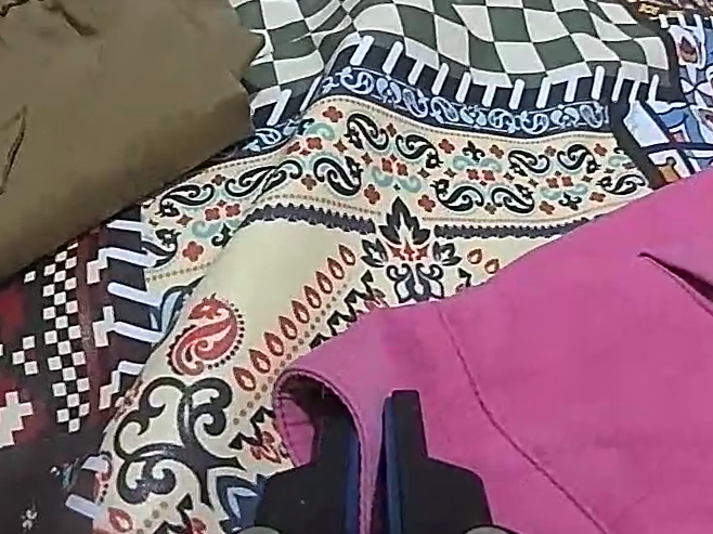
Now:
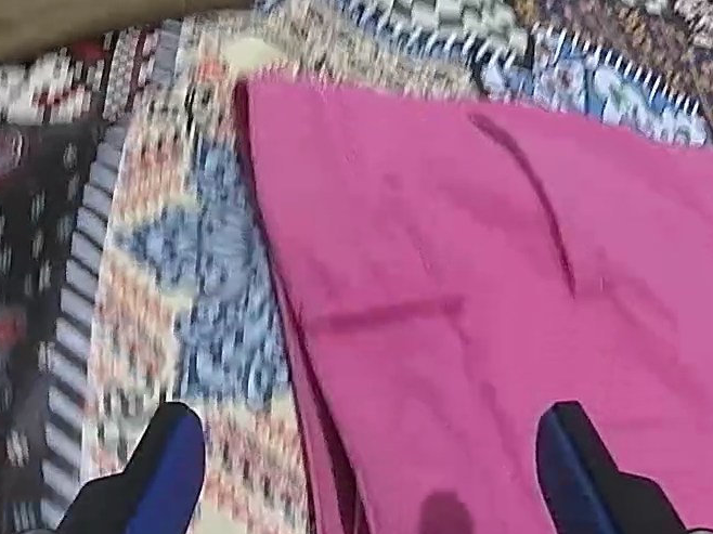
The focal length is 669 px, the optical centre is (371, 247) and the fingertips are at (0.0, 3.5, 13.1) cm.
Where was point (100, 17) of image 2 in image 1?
[9, 239]
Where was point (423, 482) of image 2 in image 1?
out of view
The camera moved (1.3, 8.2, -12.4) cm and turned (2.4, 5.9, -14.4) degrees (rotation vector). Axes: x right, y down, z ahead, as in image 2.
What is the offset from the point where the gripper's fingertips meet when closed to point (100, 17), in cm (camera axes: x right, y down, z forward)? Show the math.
Match in image 1: (9, 239)
Lens distortion: large, but it has little effect on this depth
With the camera's turn undone = (9, 239) rotated by (-2.4, -5.9, 14.4) degrees = (-73, 163)
Shift in x = -73 - 100 = -173 px
Pixels from centre = -73 - 371 = -444 px
Depth = (focal length × move right - pixels from centre × move ahead) / shift = (669 × 1.3 - (-444) × (-12.4)) / (-173) = (869.7 - 5505.6) / (-173) = -4635.9 / (-173) = 26.8 cm
Right of the camera ≈ -12.1 cm
Down from the camera ≈ -10.2 cm
Offset = (right, down, depth) - fingertips = (-12.1, -10.2, 26.8) - (0.0, 3.5, 13.1) = (-12.1, -13.7, 13.7) cm
Between the fingers? no
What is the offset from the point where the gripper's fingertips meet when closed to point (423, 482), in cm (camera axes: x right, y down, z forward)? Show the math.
Match in image 1: out of view, so can't triangulate
Estimated depth ≈ 16.1 cm
Right of the camera ≈ 1.3 cm
Down from the camera ≈ 5.9 cm
Offset = (right, down, depth) - fingertips = (1.3, 5.9, 16.1) - (0.0, 3.5, 13.1) = (1.3, 2.4, 3.0) cm
Between the fingers? no
